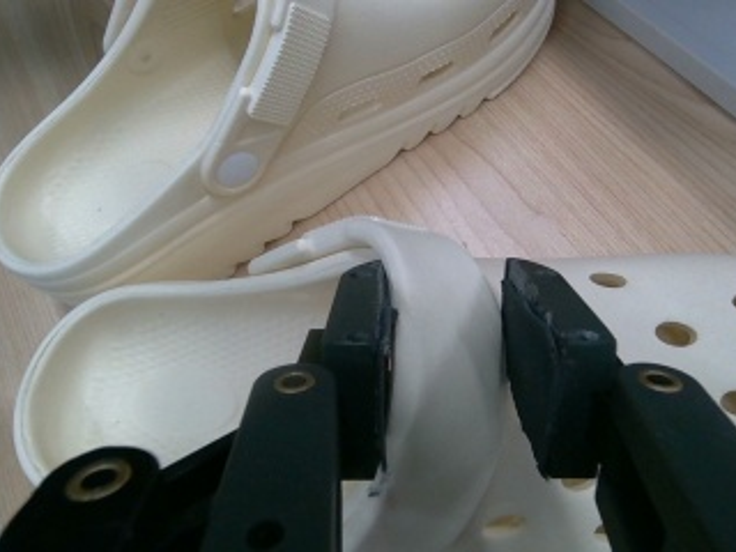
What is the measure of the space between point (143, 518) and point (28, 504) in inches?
0.49

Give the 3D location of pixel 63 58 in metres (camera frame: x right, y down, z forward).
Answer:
(-0.176, -0.126, 0.302)

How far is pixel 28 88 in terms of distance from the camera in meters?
0.299

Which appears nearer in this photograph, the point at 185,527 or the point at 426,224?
the point at 185,527

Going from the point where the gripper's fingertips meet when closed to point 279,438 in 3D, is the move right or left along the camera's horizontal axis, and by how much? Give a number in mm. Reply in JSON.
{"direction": "left", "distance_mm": 28}

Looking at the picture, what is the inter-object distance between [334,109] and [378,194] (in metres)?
0.050

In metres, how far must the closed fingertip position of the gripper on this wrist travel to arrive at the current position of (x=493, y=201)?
0.116

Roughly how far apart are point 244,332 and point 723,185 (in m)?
0.198

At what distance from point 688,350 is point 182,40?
0.220 m

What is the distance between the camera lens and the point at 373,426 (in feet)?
0.255

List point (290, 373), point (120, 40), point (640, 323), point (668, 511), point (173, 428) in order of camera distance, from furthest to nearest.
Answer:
1. point (120, 40)
2. point (173, 428)
3. point (640, 323)
4. point (290, 373)
5. point (668, 511)

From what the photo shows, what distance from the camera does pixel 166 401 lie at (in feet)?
0.597

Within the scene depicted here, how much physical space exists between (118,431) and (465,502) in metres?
0.138

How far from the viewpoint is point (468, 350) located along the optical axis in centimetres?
9.4

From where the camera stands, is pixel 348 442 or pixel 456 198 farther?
pixel 456 198

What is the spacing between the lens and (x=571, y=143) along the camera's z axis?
21.5 cm

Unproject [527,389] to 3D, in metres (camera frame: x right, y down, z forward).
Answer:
(0.028, 0.020, 0.084)

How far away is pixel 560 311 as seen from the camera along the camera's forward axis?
81 millimetres

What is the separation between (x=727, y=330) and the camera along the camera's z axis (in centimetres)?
12.0

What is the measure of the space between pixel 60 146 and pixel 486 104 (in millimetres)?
183

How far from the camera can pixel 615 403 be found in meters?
0.070

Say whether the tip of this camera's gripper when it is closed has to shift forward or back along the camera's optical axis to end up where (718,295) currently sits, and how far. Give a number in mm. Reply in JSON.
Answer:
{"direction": "forward", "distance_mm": 19}

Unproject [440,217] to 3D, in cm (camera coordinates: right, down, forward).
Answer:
(3.2, -2.6, 21.6)

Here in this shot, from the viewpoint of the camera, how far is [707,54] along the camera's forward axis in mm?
204

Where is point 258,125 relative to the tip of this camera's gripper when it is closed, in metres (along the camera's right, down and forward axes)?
(-0.053, -0.058, 0.056)

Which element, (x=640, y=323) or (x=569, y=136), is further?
(x=569, y=136)

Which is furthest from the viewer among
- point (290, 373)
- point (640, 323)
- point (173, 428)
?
point (173, 428)
